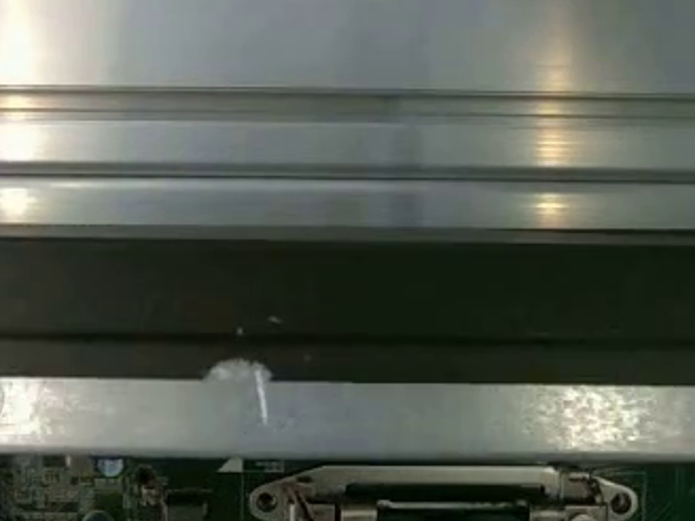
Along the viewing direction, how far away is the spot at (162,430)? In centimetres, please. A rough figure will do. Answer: 7
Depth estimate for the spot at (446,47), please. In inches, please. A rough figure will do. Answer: 10
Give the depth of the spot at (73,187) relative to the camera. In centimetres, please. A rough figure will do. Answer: 24
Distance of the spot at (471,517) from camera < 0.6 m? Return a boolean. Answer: true
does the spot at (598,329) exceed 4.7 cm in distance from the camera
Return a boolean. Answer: true
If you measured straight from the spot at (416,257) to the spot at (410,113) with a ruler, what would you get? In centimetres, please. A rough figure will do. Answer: 19
